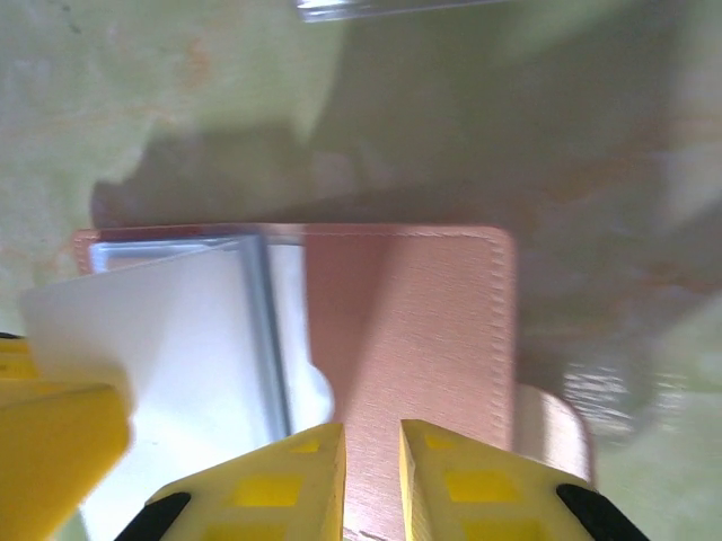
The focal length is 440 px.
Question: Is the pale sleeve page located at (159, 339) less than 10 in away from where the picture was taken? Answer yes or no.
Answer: Yes.

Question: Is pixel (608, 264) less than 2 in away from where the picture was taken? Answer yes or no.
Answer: No.

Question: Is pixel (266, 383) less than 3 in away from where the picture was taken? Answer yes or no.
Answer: No.

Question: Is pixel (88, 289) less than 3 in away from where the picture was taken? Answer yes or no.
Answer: No.

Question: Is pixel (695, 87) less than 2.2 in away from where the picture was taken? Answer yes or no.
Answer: No.

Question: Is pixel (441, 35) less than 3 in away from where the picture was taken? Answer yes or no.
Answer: No.

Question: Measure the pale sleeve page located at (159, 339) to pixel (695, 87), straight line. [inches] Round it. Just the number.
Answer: 6

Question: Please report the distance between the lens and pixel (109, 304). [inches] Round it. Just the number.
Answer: 4

